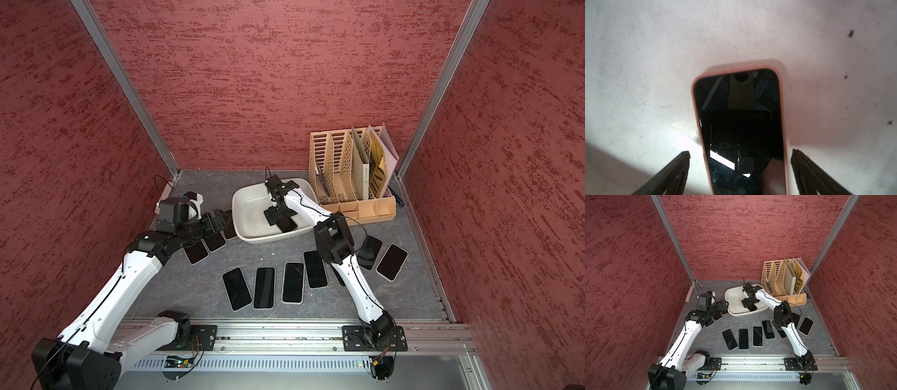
What distance along the pointing axis separates the jaws from the phone at 740,118? Answer in centimeters. Answer in a sentence.
=> The along-axis distance from the fingertips to the phone at 740,118 works out to 2 cm.
Say the move that gets the fingers lined up with the phone at 740,118. Answer in centimeters. Answer in a sentence.
=> The in-plane displacement between the gripper axis and the phone at 740,118 amounts to 0 cm right and 3 cm up.
